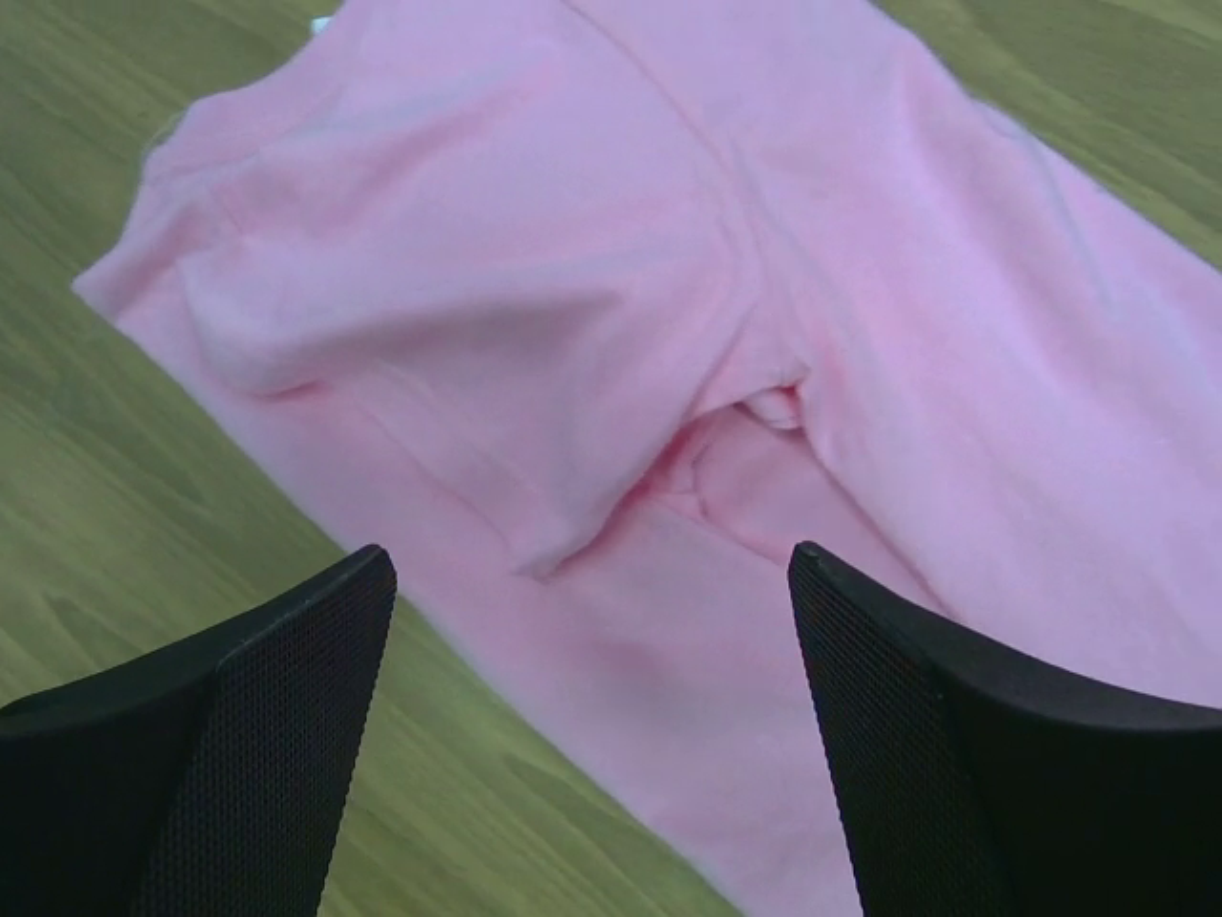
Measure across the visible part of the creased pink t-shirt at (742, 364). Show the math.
Real span ≈ 22.7 cm
Edges: (474, 667), (976, 101)
Span in pixels = sqrt((976 - 474)^2 + (667 - 101)^2) = 757 px
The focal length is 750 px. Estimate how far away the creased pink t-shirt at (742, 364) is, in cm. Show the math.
Depth = focal length * real span / span in pixels = 750 * 22.7 / 757 = 22.5 cm
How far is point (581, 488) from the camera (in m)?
0.231
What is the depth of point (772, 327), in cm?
21.3
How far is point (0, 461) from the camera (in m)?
0.298
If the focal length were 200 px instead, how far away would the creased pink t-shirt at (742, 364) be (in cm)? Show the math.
Depth = focal length * real span / span in pixels = 200 * 22.7 / 757 = 6.0 cm
